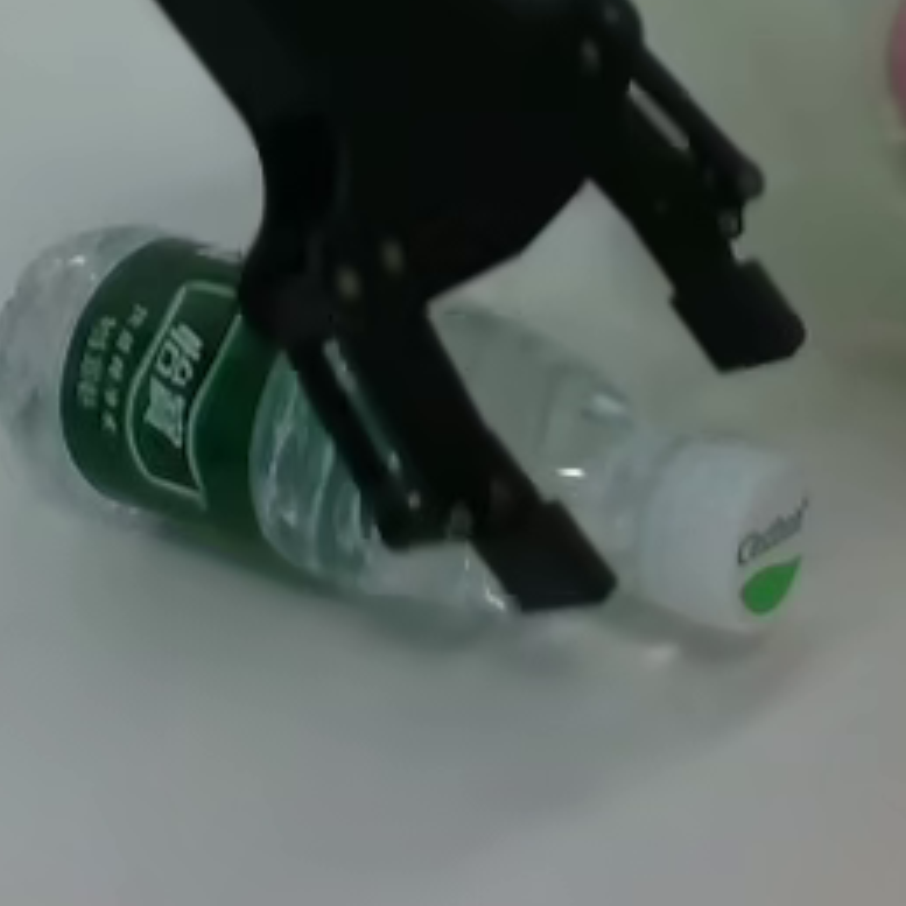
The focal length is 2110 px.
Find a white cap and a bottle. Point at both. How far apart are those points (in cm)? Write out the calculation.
White cap: at (729, 512), depth ≈ 36.0 cm
Bottle: at (145, 407), depth ≈ 41.3 cm
Gap across the image ≈ 10.5 cm
Depth gap = 41.3 - 36.0 = 5.3 cm
Total distance = sqrt(gap across the image^2 + depth gap^2) = sqrt(10.5^2 + 5.3^2) = 11.8 cm
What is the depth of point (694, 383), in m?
0.47
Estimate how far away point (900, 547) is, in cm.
40.9
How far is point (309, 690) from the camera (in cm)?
41.0
